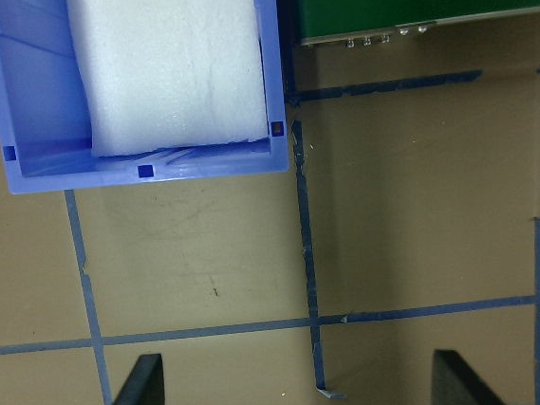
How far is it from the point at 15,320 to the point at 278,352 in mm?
291

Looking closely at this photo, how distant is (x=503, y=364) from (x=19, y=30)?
0.56 m

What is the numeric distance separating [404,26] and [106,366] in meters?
0.46

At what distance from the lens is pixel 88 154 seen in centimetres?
41.0

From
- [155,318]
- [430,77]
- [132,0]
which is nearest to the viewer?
[132,0]

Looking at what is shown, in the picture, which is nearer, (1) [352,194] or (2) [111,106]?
(2) [111,106]

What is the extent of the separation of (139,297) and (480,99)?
405mm

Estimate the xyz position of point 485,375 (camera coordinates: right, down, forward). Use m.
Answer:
(0.238, 0.191, 0.490)

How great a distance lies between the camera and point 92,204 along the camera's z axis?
45.2 centimetres

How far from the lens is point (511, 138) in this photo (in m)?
0.44

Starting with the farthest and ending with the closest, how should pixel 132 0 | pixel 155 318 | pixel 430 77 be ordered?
pixel 155 318 → pixel 430 77 → pixel 132 0

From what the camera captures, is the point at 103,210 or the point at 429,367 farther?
the point at 429,367

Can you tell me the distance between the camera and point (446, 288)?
471mm

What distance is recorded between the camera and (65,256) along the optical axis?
1.519 feet

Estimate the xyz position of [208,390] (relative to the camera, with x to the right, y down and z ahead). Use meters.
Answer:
(-0.069, 0.211, 0.491)

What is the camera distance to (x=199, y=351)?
1.584ft

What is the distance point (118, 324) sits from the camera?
477 millimetres

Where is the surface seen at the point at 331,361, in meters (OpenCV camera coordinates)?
(0.068, 0.176, 0.485)

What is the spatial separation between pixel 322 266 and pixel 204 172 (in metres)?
0.21

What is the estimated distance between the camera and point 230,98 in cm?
40.3

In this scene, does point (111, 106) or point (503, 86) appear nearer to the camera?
point (111, 106)

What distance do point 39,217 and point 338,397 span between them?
0.38 m

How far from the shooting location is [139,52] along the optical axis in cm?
39.5
